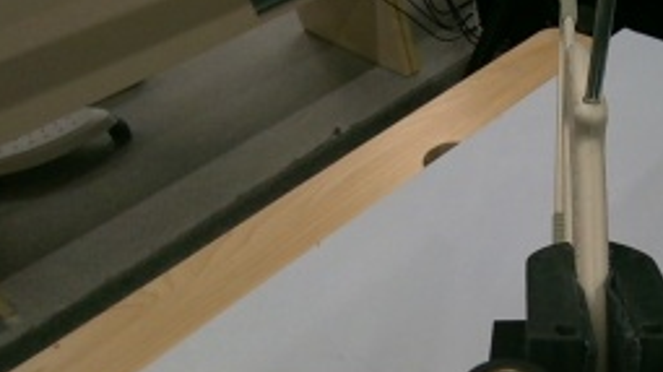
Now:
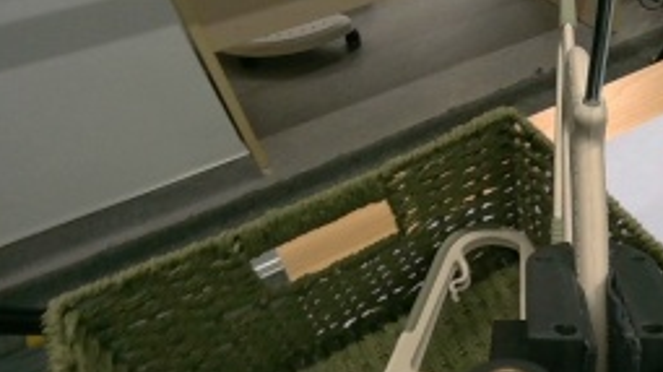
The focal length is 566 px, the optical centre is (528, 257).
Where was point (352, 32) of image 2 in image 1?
[116, 125]
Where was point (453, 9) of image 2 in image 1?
[239, 75]
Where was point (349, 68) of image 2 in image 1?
[118, 168]
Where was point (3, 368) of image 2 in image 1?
out of view
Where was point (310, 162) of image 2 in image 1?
[71, 295]
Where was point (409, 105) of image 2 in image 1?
[190, 199]
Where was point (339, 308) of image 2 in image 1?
out of view
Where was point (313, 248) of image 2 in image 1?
out of view
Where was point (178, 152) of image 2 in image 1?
out of view
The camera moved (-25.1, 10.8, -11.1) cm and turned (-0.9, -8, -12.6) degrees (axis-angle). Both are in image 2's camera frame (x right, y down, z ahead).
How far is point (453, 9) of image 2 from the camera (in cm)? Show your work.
Match in image 1: (239, 75)
Lens distortion: small
With the camera's turn undone = (239, 75) rotated by (0.9, 8, 12.6) degrees = (375, 28)
Disparity in x = 375 − 453 = -78 px
Pixels from centre = 375 − 528 = -153 px
Depth = (focal length × move right − pixels from centre × move ahead) / disparity = (566 × (-25.1) − (-153) × (-11.1)) / (-78) = (-14206.6 − 1698.3) / (-78) = -15904.9 / (-78) = 203.9 cm
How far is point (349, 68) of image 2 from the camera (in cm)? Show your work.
Match in image 1: (118, 168)
Lens distortion: small
With the camera's turn undone = (118, 168) rotated by (0.9, 8, 12.6) degrees = (253, 94)
Disparity in x = 253 − 349 = -96 px
Pixels from centre = 253 − 528 = -275 px
Depth = (focal length × move right − pixels from centre × move ahead) / disparity = (566 × (-25.1) − (-275) × (-11.1)) / (-96) = (-14206.6 − 3052.5) / (-96) = -17259.1 / (-96) = 179.8 cm
